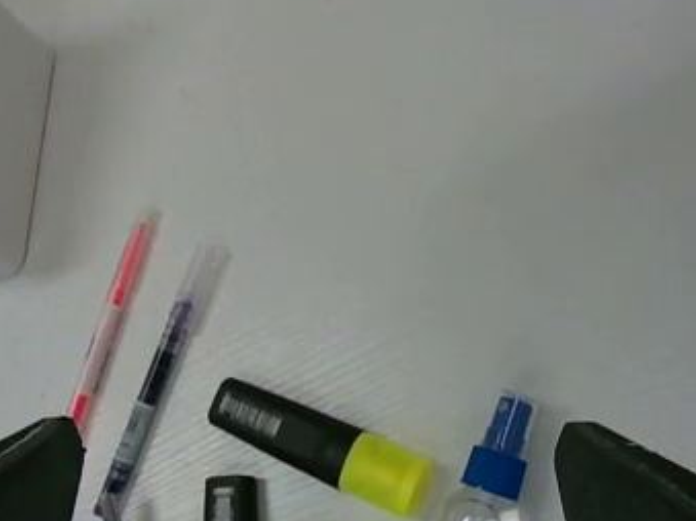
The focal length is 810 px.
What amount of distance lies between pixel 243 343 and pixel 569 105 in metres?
0.181

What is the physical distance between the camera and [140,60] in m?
0.453

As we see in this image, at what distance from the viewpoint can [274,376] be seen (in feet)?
1.208

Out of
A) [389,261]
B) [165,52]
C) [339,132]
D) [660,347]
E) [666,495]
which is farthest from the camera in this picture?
[165,52]

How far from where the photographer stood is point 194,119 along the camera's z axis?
42.8 cm

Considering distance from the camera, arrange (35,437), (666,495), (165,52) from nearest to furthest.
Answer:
1. (666,495)
2. (35,437)
3. (165,52)

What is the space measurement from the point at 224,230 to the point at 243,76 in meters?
0.084

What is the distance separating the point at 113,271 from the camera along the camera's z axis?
0.415 metres

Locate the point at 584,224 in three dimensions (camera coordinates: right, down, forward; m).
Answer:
(0.098, -0.014, 0.344)

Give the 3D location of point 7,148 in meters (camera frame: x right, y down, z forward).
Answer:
(-0.182, -0.060, 0.429)

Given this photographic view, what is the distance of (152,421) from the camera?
0.381m

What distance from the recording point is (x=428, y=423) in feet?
1.111

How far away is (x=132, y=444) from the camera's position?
0.378m

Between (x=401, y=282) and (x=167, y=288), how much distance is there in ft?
0.395

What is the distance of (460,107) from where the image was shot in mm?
380

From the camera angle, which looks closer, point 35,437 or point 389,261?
point 35,437

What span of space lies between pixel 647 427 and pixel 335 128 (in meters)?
0.197

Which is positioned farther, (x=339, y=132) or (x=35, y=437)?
(x=339, y=132)

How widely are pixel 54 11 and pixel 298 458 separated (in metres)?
0.318

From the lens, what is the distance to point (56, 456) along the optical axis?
135mm

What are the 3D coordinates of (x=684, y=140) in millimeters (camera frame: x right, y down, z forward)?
(138, -49, 342)

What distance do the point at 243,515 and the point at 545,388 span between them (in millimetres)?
139

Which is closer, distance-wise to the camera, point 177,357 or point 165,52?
point 177,357
